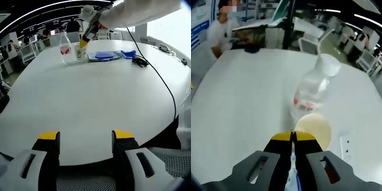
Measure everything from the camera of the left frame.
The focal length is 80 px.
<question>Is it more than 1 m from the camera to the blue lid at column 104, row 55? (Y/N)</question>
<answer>N</answer>
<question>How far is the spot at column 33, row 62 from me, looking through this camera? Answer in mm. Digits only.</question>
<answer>512</answer>
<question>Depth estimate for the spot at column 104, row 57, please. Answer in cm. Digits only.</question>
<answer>43.0</answer>
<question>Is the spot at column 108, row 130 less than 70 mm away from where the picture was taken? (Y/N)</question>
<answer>N</answer>
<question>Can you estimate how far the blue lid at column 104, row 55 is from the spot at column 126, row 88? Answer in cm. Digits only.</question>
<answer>27.6</answer>
